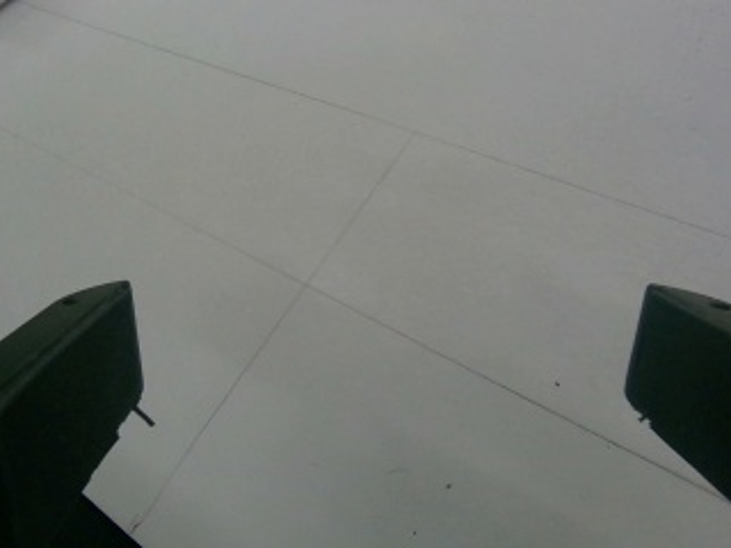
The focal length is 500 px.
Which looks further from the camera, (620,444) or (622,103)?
(622,103)

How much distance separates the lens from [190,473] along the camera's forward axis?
17.3cm

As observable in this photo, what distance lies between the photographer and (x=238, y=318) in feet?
0.66

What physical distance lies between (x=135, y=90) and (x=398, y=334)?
0.21 m

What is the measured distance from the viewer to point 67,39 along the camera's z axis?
31.1cm

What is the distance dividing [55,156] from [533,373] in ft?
0.86

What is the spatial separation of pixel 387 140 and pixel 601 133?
95 millimetres

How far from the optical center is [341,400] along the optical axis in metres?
0.18

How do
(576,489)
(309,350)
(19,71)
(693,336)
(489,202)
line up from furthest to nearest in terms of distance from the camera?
(19,71)
(489,202)
(309,350)
(576,489)
(693,336)

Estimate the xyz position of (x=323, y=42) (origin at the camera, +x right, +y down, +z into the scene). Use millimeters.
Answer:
(-24, -131, 278)

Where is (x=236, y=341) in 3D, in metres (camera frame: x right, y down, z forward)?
(-0.052, 0.027, 0.196)

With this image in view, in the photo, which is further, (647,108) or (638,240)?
(647,108)

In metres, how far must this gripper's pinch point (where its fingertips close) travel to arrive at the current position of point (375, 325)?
0.08

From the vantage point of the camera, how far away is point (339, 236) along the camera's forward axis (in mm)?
214

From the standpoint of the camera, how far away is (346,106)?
0.25 meters

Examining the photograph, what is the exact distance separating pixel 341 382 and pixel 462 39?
19.3 cm

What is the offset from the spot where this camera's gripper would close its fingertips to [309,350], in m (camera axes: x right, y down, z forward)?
(-0.023, 0.021, 0.078)

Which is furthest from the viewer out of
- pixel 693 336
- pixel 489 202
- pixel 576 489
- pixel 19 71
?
pixel 19 71

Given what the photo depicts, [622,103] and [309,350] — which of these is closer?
[309,350]

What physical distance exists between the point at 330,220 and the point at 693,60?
0.19 m

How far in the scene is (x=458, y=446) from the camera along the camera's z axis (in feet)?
0.55

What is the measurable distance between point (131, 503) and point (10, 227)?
0.16 metres

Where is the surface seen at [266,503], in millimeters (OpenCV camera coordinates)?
(-34, 78, 166)

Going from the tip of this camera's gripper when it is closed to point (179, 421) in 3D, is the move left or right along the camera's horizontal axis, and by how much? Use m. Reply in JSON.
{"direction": "left", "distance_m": 0.072}

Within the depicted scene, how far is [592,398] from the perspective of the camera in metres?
0.17

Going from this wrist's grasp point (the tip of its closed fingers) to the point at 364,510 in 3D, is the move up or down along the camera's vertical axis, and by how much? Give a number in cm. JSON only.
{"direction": "down", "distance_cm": 6.9}

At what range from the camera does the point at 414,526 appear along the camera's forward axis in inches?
6.23
